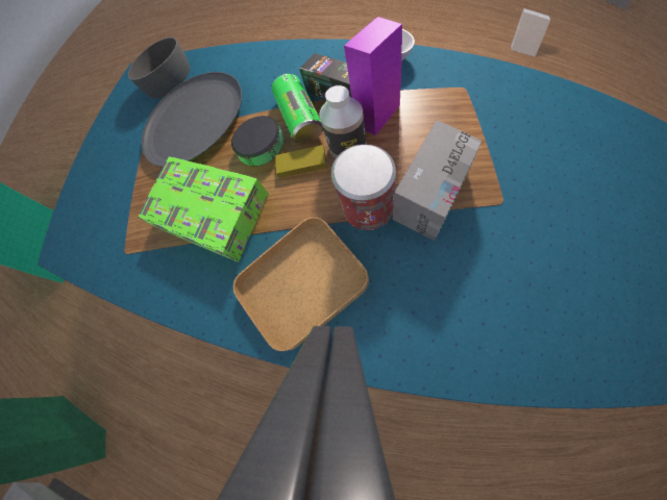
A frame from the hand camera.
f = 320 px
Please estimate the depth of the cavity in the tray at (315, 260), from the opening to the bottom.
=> 22 mm.
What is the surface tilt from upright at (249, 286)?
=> 90 degrees.
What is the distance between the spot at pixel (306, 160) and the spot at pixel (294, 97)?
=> 111 mm.
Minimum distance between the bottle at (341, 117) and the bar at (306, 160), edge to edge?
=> 7 mm.
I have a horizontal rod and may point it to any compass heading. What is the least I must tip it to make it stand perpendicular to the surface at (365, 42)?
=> 90 degrees.
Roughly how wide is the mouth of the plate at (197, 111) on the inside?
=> 235 mm.
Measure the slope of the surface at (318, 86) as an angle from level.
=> 90 degrees.
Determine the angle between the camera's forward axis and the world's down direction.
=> 18 degrees.
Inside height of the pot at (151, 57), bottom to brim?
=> 81 mm.
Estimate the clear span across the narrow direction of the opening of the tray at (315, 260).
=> 123 mm.
